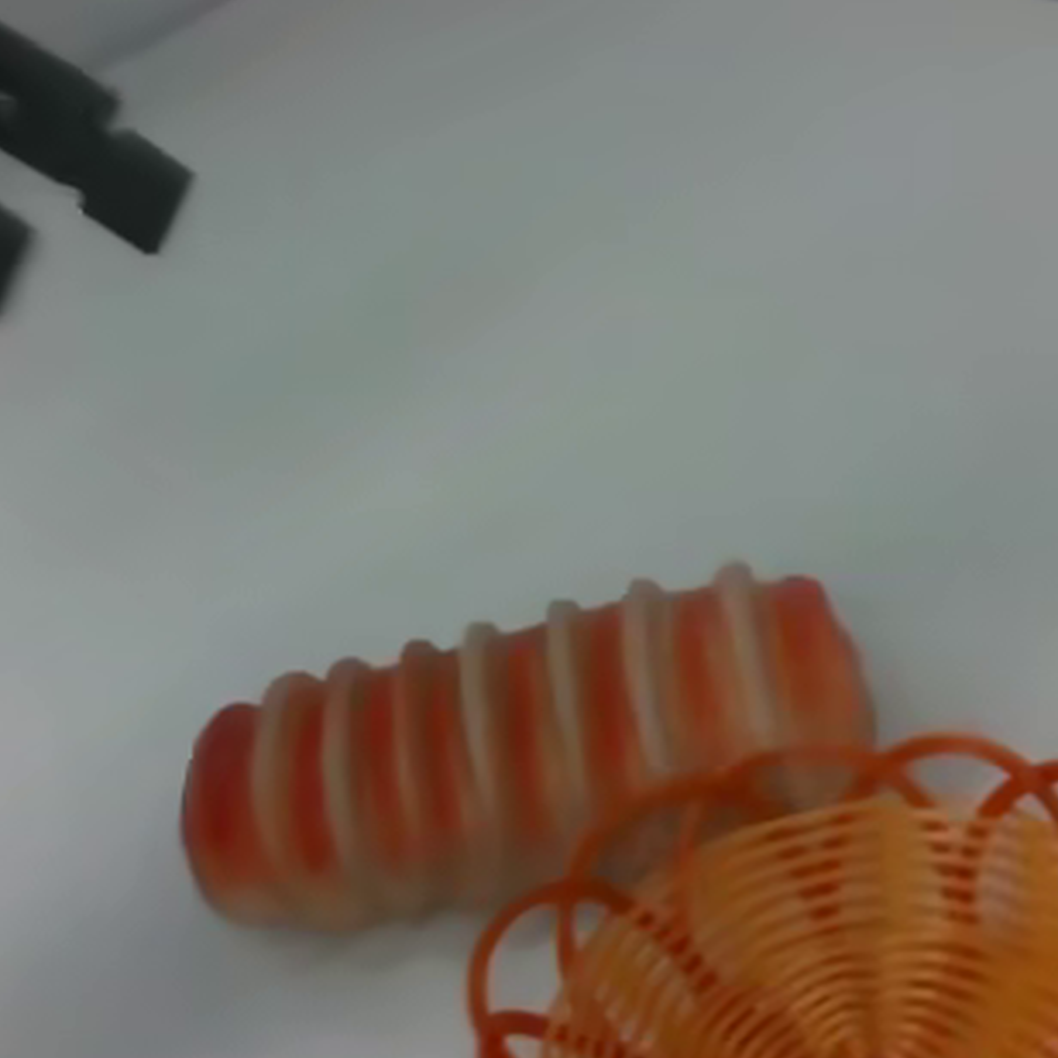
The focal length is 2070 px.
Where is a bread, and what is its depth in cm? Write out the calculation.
Location: (516, 740)
Edge pixels: (187, 846), (861, 666)
Span in the image = √((861 − 187)² + (846 − 666)²) = 698 px
Physical span ≈ 14.2 cm
Distance from the camera = focal length × physical span / span in the image = 2070 × 14.2 / 698 = 42.1 cm
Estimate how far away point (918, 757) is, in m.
0.41
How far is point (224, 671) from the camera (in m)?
0.53
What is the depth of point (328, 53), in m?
0.82
